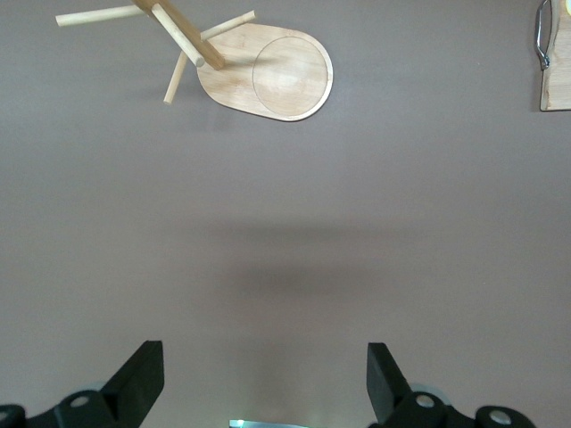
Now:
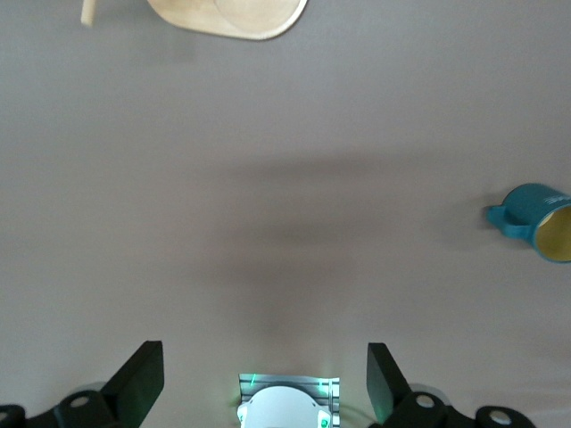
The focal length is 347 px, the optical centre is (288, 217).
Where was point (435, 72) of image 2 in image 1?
[424, 160]
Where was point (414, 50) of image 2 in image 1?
[408, 142]
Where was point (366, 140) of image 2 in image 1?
[366, 208]
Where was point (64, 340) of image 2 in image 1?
[59, 374]
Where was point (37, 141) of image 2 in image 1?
[80, 182]
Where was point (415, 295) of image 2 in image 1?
[402, 349]
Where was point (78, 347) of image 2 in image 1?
[71, 383]
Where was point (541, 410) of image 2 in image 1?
out of view
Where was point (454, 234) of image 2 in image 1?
[437, 295]
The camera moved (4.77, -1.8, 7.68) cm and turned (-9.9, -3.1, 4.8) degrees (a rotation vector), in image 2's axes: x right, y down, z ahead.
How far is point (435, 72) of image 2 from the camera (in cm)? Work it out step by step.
Same point in image 1: (424, 160)
Lens distortion: small
With the camera's turn undone = (424, 160) rotated by (9.9, 3.1, -4.8) degrees = (445, 81)
Disparity in x = 445 - 435 = 10 px
Pixels from centre = 445 - 288 = 157 px
Depth = (focal length * move right - pixels from centre * move ahead) / disparity = (347 * 4.77 - 157 * 7.68) / 10 = (1655.19 - 1205.76) / 10 = 449.43 / 10 = 44.9 cm
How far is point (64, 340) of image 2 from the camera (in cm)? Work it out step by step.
Same point in image 1: (59, 374)
Lens distortion: small
With the camera's turn undone = (59, 374) rotated by (9.9, 3.1, -4.8) degrees = (108, 319)
Disparity in x = 108 - 64 = 44 px
Pixels from centre = 108 - 288 = -180 px
Depth = (focal length * move right - pixels from centre * move ahead) / disparity = (347 * 4.77 - (-180) * 7.68) / 44 = (1655.19 - (-1382.4)) / 44 = 3037.59 / 44 = 69.0 cm
